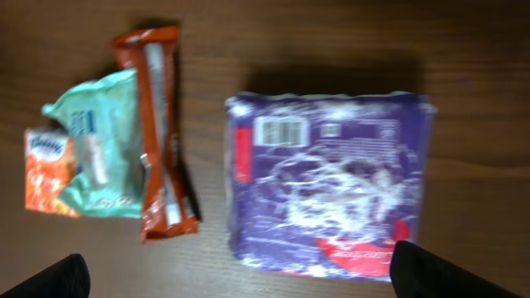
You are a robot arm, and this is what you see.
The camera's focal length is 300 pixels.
Judging by the wrist camera, the tool tip reaches alignment with the green packet near (93, 110) by moving up.
The off-center distance of the purple snack bag near (328, 151) from the gripper centerline is 5.9 cm right.
The lateral move that lines the hand up with the green packet near (93, 110) is 10.6 cm left.
Measured along the approach axis, the fingertips are short of the green packet near (93, 110) by 15.1 cm.
The axial distance from the jaws to the purple snack bag near (328, 151) is 10.0 cm.
